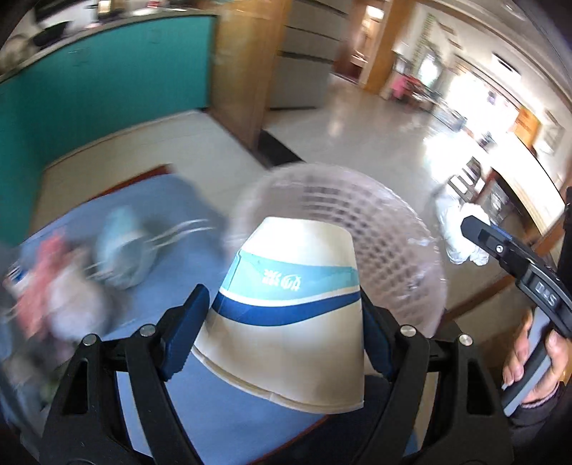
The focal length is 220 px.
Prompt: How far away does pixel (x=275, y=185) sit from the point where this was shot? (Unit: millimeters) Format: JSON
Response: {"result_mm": 285}

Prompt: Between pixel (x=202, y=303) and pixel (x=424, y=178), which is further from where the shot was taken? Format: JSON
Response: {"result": "pixel (x=424, y=178)"}

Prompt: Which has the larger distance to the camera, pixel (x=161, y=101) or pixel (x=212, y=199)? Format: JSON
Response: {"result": "pixel (x=161, y=101)"}

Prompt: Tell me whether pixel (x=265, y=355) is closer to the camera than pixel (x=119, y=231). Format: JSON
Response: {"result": true}

